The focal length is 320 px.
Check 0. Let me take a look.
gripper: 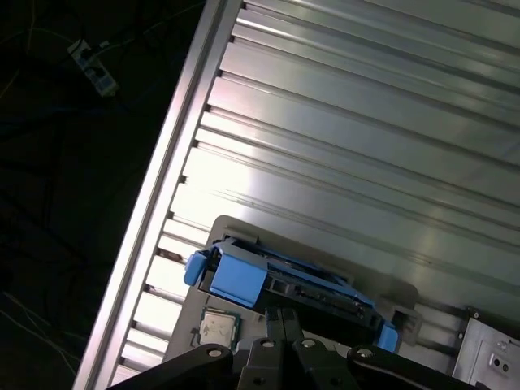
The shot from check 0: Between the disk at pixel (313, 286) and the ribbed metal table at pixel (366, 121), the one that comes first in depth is the disk.
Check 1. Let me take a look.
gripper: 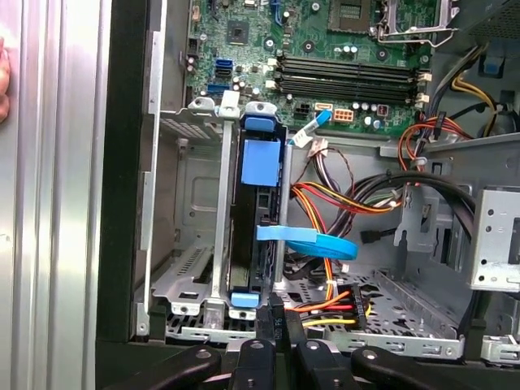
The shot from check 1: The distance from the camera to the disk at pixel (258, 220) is 0.193 m.
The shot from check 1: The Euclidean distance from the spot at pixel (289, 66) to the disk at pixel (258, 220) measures 0.188 m.
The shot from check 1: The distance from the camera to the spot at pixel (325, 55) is 0.318 m.
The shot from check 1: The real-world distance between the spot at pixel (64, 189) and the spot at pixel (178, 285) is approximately 0.212 m.
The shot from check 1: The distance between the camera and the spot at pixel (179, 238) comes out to 0.342 m.
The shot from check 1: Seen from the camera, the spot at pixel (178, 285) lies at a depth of 0.216 m.
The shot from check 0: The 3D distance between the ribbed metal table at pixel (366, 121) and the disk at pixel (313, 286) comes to 0.211 m.
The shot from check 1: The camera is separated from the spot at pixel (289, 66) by 0.313 m.
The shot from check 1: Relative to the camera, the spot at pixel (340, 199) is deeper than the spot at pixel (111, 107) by 0.104 m.
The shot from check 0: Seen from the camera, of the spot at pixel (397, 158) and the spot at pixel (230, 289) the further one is the spot at pixel (397, 158).
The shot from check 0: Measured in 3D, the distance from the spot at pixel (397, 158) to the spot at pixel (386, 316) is 0.157 m.
